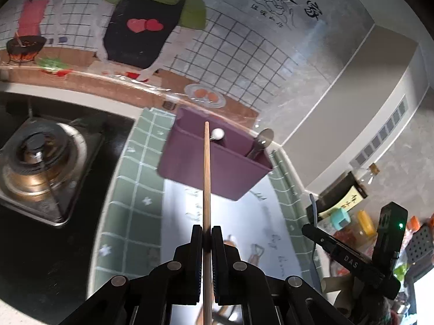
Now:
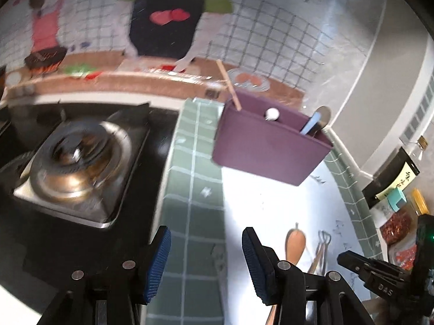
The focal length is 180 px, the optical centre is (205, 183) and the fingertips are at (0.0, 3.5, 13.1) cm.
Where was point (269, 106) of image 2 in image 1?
[215, 126]
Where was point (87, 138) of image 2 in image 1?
[49, 139]
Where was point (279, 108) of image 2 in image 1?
[225, 128]
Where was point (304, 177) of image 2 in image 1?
[242, 194]
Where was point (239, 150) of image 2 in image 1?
[182, 165]
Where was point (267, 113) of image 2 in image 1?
[212, 133]
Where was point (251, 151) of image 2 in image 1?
[192, 167]
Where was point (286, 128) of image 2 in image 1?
[226, 150]
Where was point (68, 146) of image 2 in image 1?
[32, 146]
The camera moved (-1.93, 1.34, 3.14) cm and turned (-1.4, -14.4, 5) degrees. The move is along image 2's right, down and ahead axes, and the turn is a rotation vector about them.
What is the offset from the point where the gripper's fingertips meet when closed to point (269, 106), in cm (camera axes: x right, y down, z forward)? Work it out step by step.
Same point in image 1: (215, 126)
Lens distortion: too large to triangulate
Depth by eye ≈ 27.3 cm
Right of the camera ≈ 10.8 cm
Down from the camera ≈ -13.2 cm
From the fingertips = (right, down, depth) − fingertips = (10.8, -13.2, 27.3) − (0.0, 3.5, 13.1) = (10.8, -16.7, 14.2) cm
Between the fingers? no
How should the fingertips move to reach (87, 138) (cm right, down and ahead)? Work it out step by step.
Same point in image 1: (49, 139)
Lens distortion: too large to triangulate
Depth by eye ≈ 21.9 cm
Right of the camera ≈ -17.5 cm
Down from the camera ≈ -6.6 cm
From the fingertips = (right, down, depth) − fingertips = (-17.5, -6.6, 21.9) − (0.0, 3.5, 13.1) = (-17.5, -10.1, 8.8) cm
Between the fingers? no
